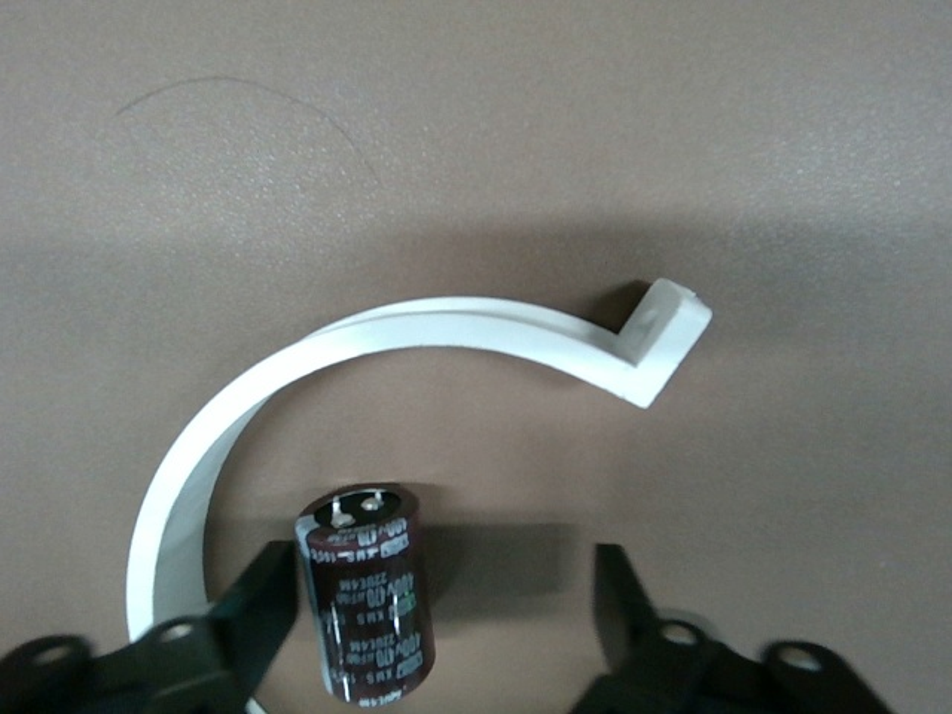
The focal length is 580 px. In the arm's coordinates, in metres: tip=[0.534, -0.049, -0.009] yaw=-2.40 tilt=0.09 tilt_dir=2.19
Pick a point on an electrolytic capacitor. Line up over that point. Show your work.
Electrolytic capacitor: at (368, 597)
Where the gripper would land: (444, 581)
Error right in the picture: about -0.015 m
Error up in the picture: about 0.013 m, after correcting for the viewing angle (in raw pixels, the point is below the landing spot)
Picture right, in the arm's axes = (cos(yaw), sin(yaw)) = (cos(-2.40), sin(-2.40)) = (-0.737, -0.675)
Picture up, in the arm's axes = (-sin(yaw), cos(yaw)) = (0.675, -0.737)
Move = error right * picture right + error up * picture up = -0.015 * (-0.737, -0.675) + 0.013 * (0.675, -0.737) = (0.020, 0.001) m
New position = tip + move = (0.534, -0.049) + (0.020, 0.001) = (0.554, -0.048) m
Length of the move = sqrt(0.020^2 + 0.001^2) = 0.02002 m
Lined up before moving (within 0.02 m)? 0.02002 >= 0.02, so no
